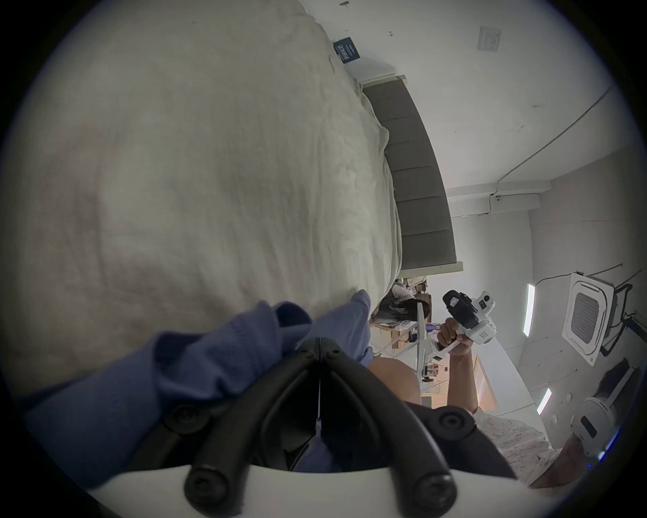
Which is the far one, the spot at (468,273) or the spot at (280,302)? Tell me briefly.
Looks like the spot at (468,273).

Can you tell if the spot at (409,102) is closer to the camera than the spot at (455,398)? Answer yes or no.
no

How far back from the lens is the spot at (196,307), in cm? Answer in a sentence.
I'd say 7.5 cm.

